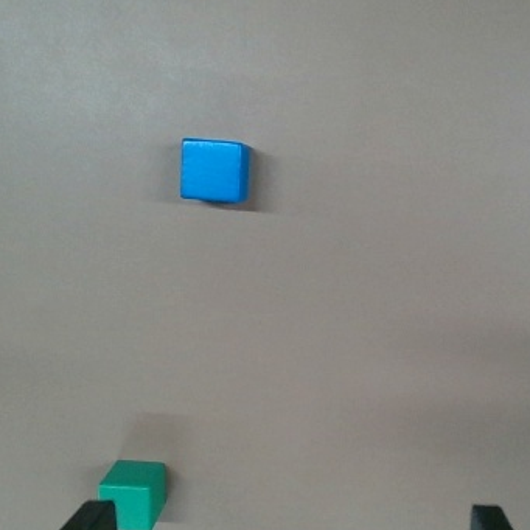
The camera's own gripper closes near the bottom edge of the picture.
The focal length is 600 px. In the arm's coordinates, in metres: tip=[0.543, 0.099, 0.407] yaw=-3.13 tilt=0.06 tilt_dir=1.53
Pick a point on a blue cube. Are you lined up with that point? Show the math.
Blue cube: at (213, 170)
Going straight down, the gripper lands at: (325, 287)
Error right in the image ~ -0.090 m
Error up in the image ~ 0.107 m
Image right, in the arm's axes = (cos(yaw), sin(yaw)) = (cos(-3.13), sin(-3.13)) = (-1.000, -0.012)
Image up, in the arm's axes = (-sin(yaw), cos(yaw)) = (0.012, -1.000)
Move = error right * image right + error up * image up = -0.090 * (-1.000, -0.012) + 0.107 * (0.012, -1.000) = (0.091, -0.106) m
Goal = tip + move = (0.543, 0.099) + (0.091, -0.106) = (0.634, -0.007) m
Length of the move = sqrt(0.091**2 + (-0.106)**2) = 0.140 m
Lined up (within 0.02 m)? 0.140 >= 0.02, so no
